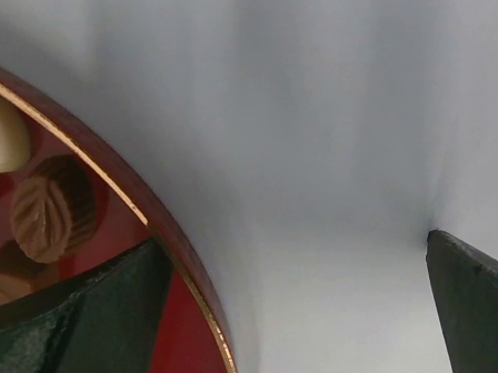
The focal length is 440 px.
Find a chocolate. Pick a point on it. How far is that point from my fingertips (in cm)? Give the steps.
Where the fingertips would meet: pixel (298, 241), depth ~ 14.9 cm
Chocolate: pixel (53, 200), depth ~ 12.9 cm
Ahead = object depth - fingertip depth = 12.9 - 14.9 = -2.0 cm
Right of the fingertips ~ -7.3 cm
Down from the fingertips ~ -1.5 cm
Total distance = sqrt(ahead**2 + right**2 + down**2) = sqrt((-2.0)**2 + (-7.3)**2 + (-1.5)**2) = 7.7 cm
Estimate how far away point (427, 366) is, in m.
0.171
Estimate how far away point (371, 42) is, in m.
0.131
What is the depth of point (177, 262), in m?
0.132
